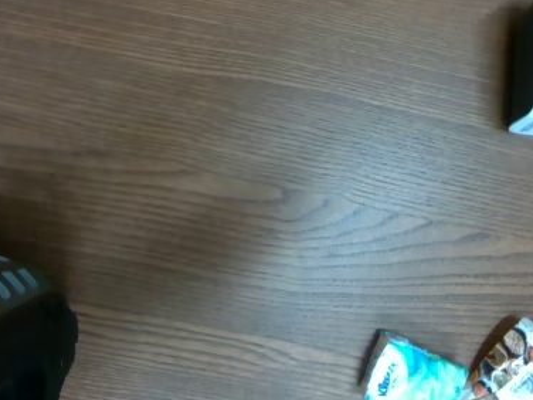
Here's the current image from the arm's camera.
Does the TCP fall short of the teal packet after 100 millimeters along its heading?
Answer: yep
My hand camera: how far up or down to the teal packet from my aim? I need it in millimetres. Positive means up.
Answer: -243
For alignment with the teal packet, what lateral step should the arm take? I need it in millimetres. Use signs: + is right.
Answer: +81
